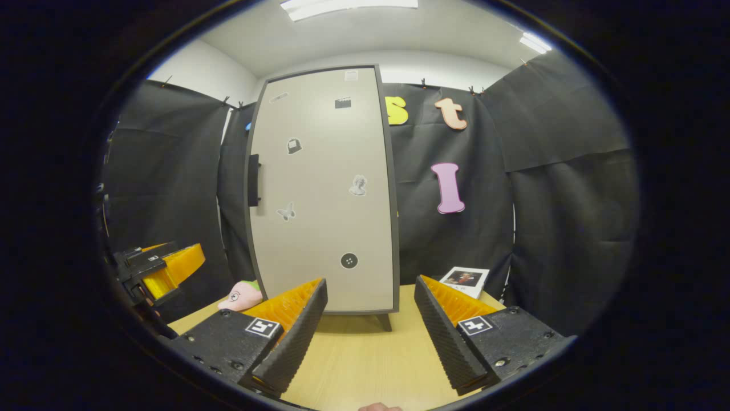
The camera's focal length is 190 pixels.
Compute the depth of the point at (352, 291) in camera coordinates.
357 mm or so.
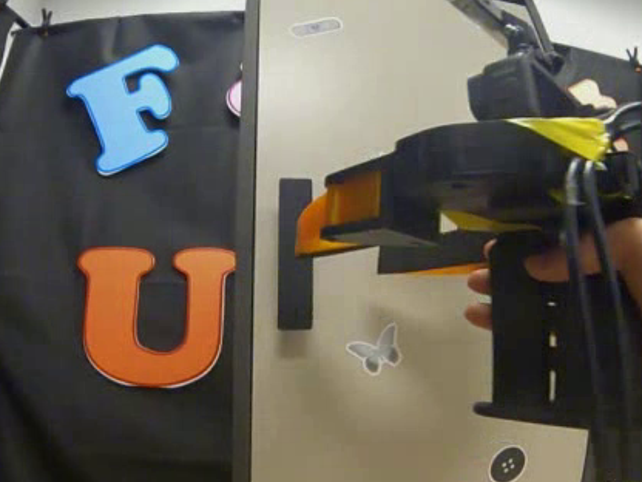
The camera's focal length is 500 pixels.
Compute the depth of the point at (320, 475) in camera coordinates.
379 mm or so.
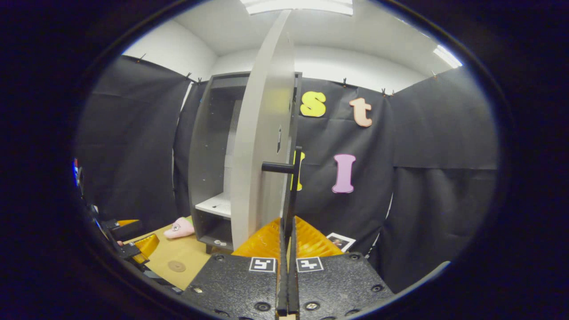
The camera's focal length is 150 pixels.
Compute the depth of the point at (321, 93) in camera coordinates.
809 mm or so.
